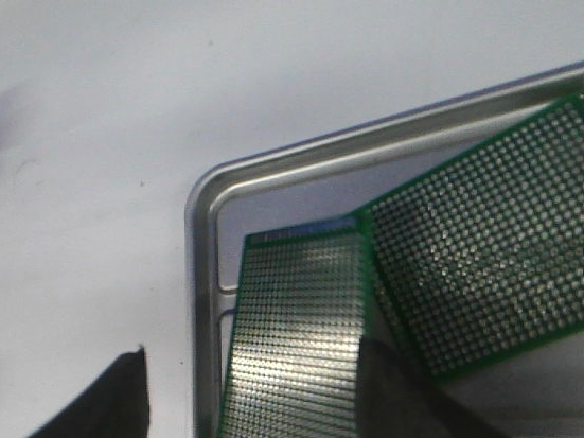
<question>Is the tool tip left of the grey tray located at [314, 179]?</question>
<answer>Yes</answer>
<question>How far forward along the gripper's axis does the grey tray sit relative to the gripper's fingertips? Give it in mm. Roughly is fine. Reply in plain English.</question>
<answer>Roughly 87 mm.</answer>
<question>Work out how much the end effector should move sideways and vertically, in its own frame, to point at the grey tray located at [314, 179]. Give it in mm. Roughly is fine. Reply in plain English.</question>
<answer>It's 23 mm right and 26 mm up.</answer>
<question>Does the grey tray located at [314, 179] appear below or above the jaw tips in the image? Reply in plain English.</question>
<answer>In the image, the grey tray located at [314, 179] is above the jaw tips.</answer>
